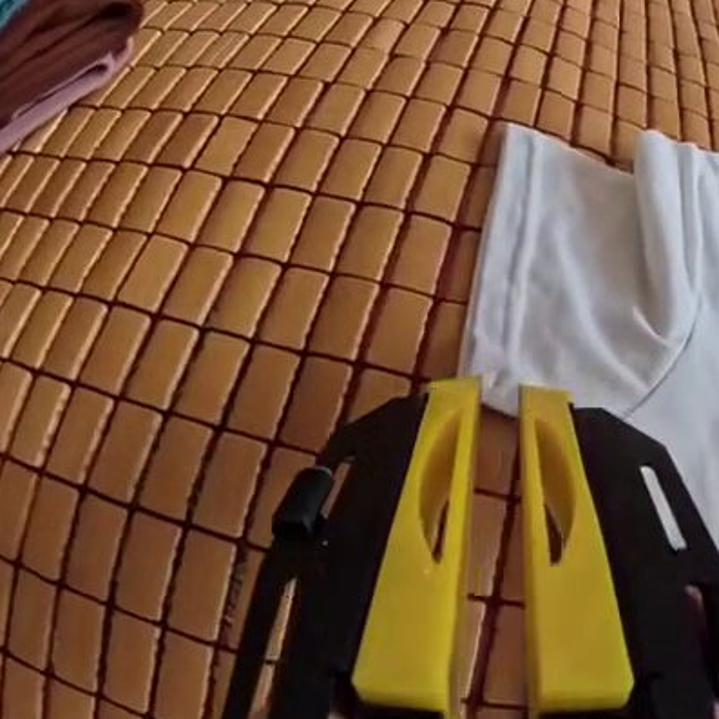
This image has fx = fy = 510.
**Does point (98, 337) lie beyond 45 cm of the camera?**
no

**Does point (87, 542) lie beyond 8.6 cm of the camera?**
yes

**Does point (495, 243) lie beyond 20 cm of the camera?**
yes

